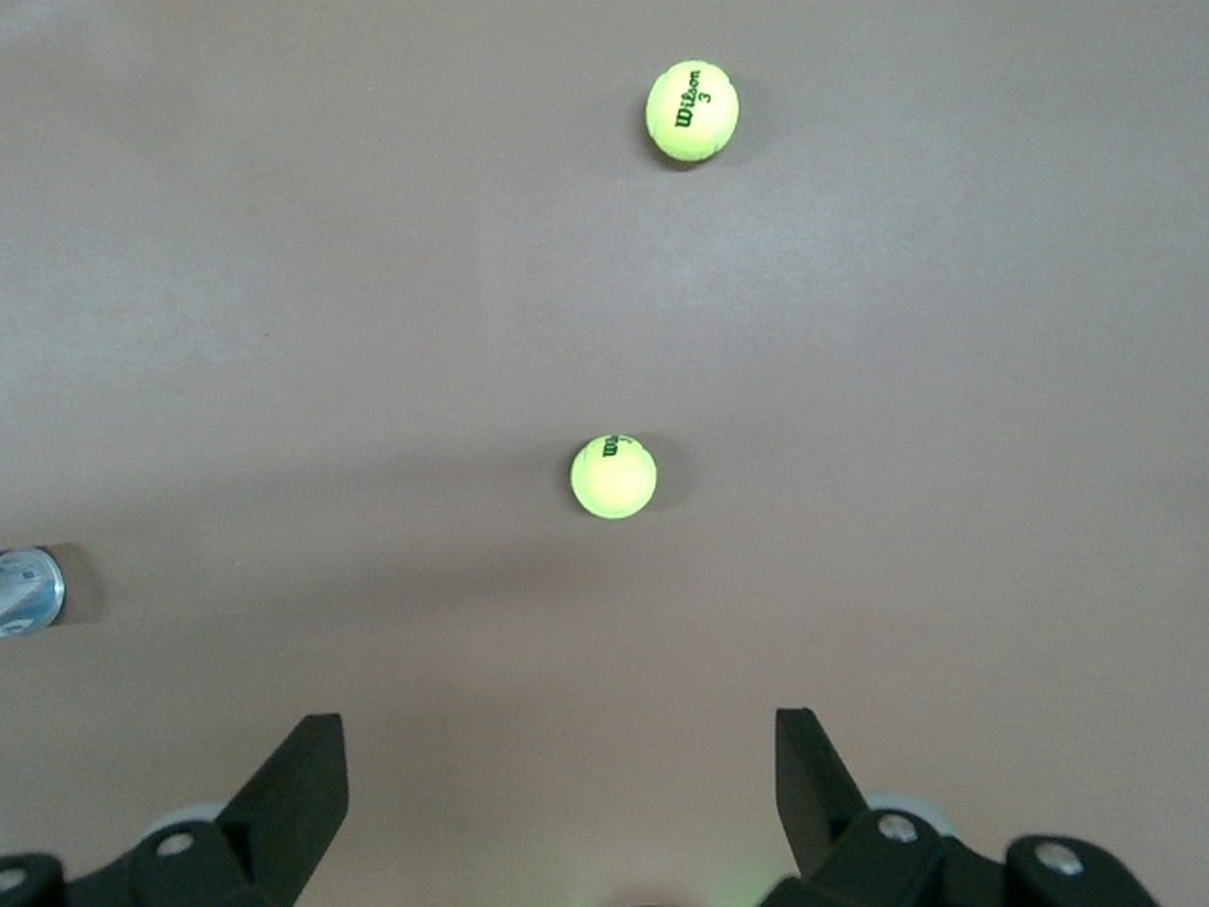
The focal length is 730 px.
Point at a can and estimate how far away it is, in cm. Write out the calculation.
Pixel: (31, 577)
Edge pixels: (33, 548), (33, 632)
Apparent size = 632 - 548 = 84 px
Actual size ~ 7.3 cm
Depth = focal length * actual size / apparent size = 730 * 7.3 / 84 = 63.4 cm
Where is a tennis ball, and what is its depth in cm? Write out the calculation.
Pixel: (690, 102)
Edge pixels: (647, 111), (737, 111)
Apparent size = 737 - 647 = 90 px
Actual size ~ 6.6 cm
Depth = focal length * actual size / apparent size = 730 * 6.6 / 90 = 53.5 cm
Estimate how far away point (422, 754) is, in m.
0.683
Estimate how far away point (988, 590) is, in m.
0.633
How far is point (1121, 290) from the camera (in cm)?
58.3
